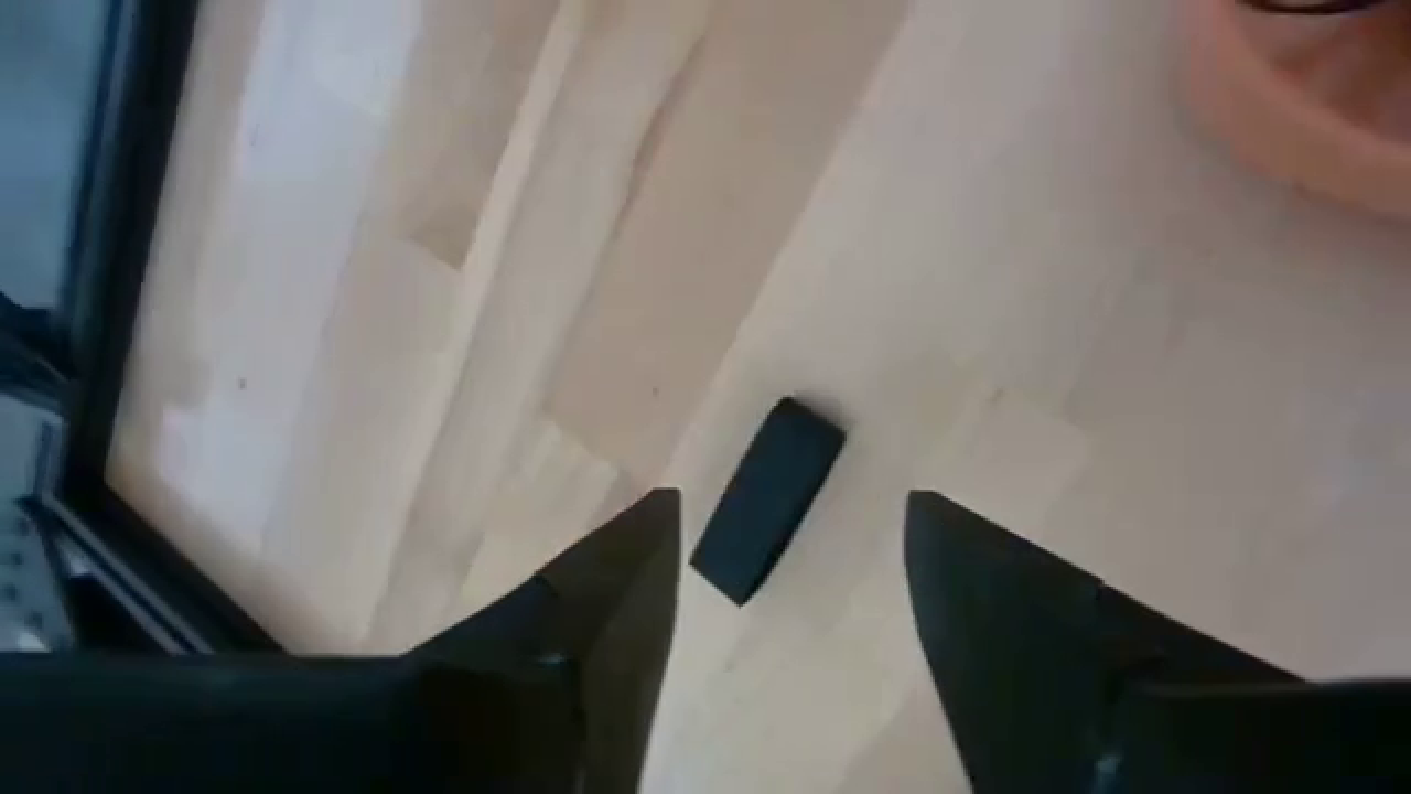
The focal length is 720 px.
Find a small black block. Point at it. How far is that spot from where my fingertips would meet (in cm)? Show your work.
Where the fingertips would meet: pixel (778, 529), depth ≈ 11.0 cm
Small black block: pixel (768, 497), depth ≈ 19.5 cm
Ahead = object depth − fingertip depth = 19.5 − 11.0 = 8.5 cm
Right of the fingertips ≈ 0.5 cm
Down from the fingertips ≈ 0.6 cm
Distance = √(ahead² + right² + down²) = √(8.5² + 0.5² + 0.6²) = 8.5 cm
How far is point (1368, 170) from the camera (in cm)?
14.2
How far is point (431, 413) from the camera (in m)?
0.244
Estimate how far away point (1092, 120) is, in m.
0.163
